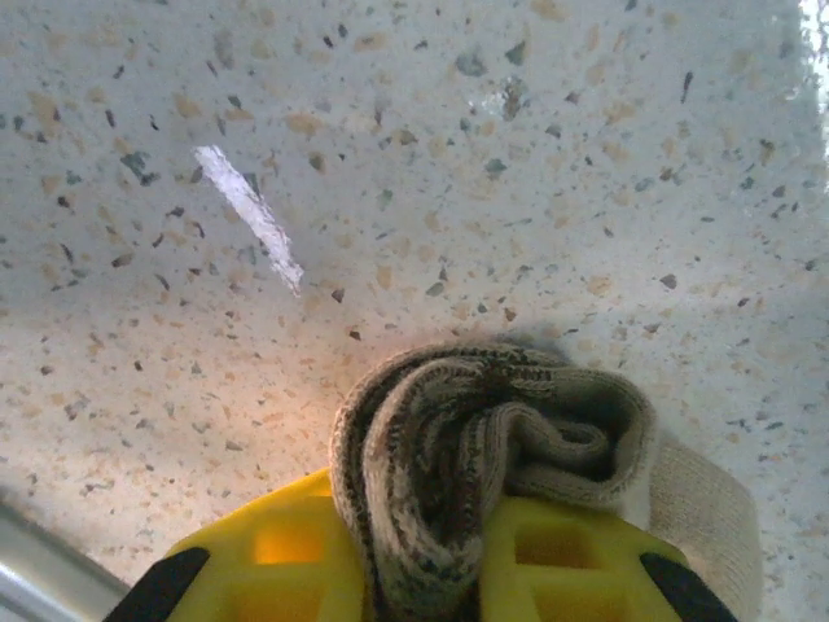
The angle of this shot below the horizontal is 60°.
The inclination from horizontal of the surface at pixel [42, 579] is 0°.
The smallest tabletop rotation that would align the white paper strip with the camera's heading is 32°.
